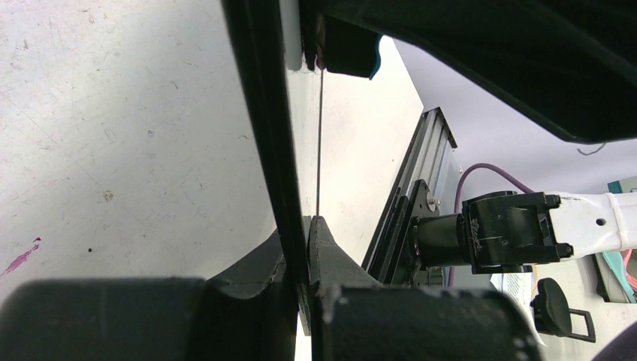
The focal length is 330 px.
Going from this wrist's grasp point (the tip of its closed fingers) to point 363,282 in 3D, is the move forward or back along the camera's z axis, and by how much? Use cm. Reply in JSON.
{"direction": "back", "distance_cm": 7.3}

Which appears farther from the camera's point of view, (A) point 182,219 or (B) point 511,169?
(B) point 511,169

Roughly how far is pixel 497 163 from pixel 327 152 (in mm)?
459

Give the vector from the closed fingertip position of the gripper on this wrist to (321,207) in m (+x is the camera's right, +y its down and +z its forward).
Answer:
(0.010, 0.004, 0.143)

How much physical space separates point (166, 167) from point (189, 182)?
0.016m

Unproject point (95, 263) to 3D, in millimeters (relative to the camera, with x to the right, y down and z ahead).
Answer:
(-105, 37, 152)

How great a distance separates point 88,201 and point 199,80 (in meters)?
0.106

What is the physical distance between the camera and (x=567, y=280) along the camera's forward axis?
6.870 ft

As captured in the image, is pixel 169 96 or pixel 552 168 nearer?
pixel 169 96

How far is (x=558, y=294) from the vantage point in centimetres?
194.9

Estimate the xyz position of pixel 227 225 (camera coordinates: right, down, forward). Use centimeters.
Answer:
(-5.9, 2.7, 21.3)

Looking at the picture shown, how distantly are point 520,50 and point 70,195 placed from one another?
0.182m

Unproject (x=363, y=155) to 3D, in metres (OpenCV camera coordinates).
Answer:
(0.054, -0.033, 0.370)

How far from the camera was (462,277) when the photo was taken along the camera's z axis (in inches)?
20.58

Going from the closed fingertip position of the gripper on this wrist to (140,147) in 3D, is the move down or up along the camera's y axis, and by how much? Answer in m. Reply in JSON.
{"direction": "up", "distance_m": 0.037}

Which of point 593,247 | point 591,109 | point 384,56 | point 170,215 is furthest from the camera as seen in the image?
point 384,56

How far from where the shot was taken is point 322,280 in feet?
0.250

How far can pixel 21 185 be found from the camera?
138 millimetres

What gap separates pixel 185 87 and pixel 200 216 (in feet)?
0.277

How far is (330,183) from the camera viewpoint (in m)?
0.310

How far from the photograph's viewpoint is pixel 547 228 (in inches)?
11.71

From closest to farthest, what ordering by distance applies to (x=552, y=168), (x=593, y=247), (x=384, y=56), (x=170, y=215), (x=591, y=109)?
1. (x=591, y=109)
2. (x=170, y=215)
3. (x=593, y=247)
4. (x=384, y=56)
5. (x=552, y=168)

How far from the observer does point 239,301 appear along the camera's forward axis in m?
0.041

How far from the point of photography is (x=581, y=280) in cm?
220.7

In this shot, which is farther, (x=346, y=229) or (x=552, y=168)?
(x=552, y=168)

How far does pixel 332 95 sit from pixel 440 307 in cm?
33.1

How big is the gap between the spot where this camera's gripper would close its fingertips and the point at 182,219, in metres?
0.084
